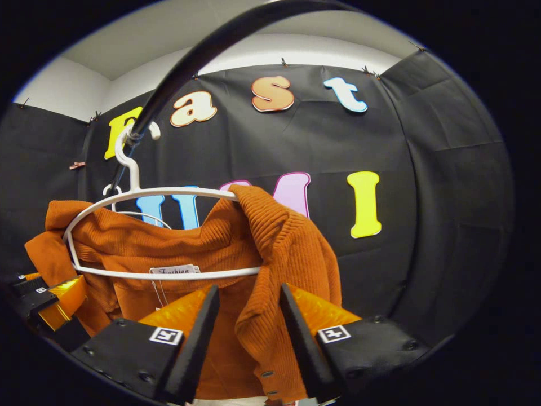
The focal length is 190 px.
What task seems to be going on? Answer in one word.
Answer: Hanging
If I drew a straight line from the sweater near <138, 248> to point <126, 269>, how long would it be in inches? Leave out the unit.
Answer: 1.5
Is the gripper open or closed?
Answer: It is open.
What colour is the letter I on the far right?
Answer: The letter I on the far right is yellow.
